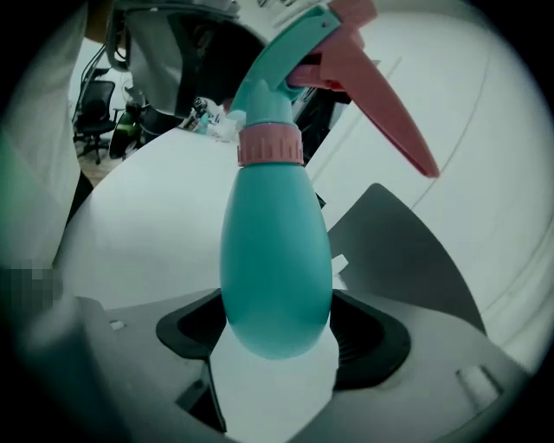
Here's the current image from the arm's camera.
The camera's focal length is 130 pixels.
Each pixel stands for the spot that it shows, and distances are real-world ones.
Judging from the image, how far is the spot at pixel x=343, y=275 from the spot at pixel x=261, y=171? 338 mm
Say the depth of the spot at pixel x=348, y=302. 67 mm
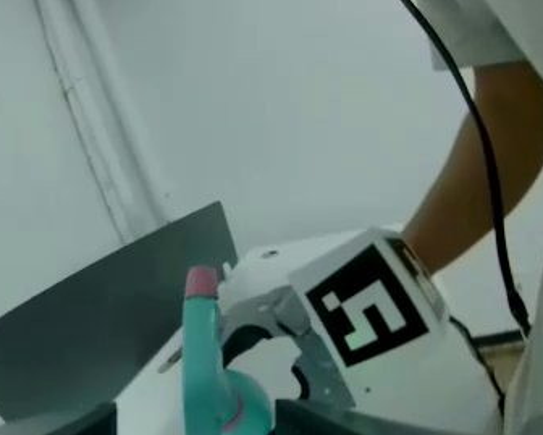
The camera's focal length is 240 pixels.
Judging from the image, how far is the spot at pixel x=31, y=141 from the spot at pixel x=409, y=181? 1140 mm
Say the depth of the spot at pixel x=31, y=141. 472 mm
